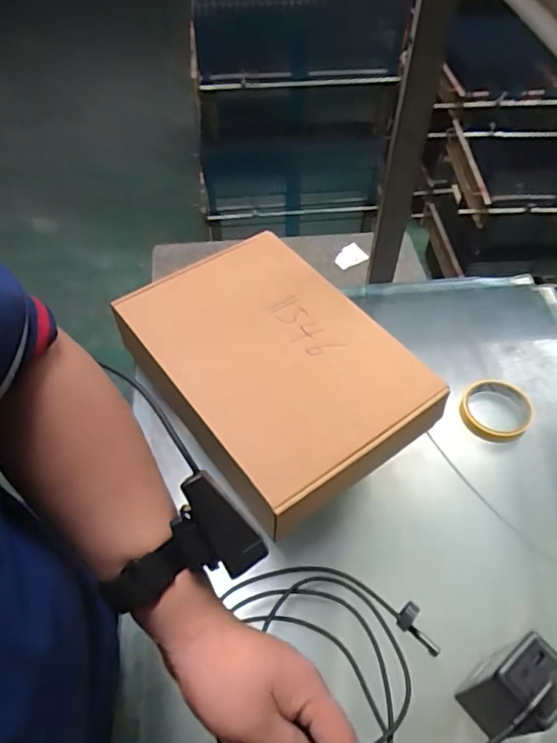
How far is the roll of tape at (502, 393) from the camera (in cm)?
69.8
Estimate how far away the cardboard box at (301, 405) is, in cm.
67.9
